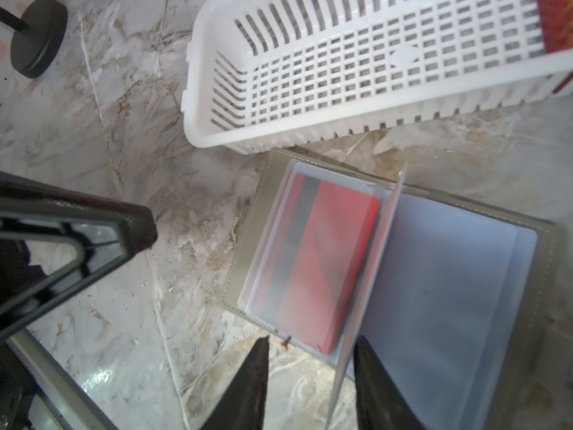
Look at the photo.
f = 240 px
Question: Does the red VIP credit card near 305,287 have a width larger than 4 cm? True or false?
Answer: True.

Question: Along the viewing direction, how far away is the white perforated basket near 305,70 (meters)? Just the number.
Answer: 0.176

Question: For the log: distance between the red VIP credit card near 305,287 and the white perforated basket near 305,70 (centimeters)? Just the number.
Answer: 14.2

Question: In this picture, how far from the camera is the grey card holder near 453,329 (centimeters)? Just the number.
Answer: 11.9

